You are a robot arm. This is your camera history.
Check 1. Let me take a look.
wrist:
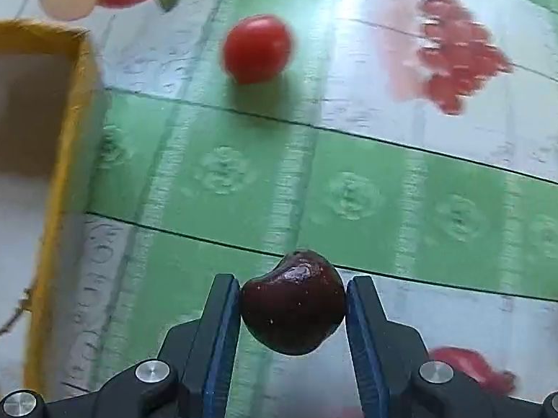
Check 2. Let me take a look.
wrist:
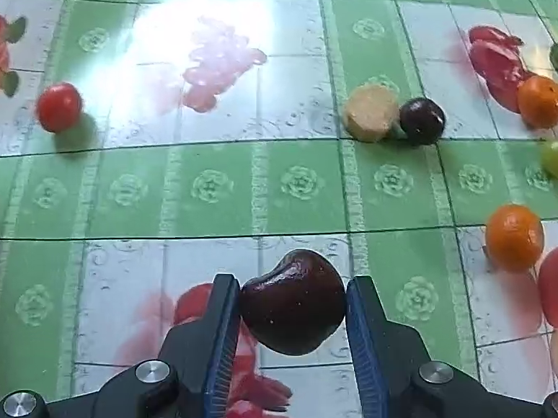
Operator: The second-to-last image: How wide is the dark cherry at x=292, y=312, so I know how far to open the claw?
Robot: roughly 28 millimeters
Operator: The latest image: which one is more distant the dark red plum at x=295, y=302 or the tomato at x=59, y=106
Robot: The tomato, by depth.
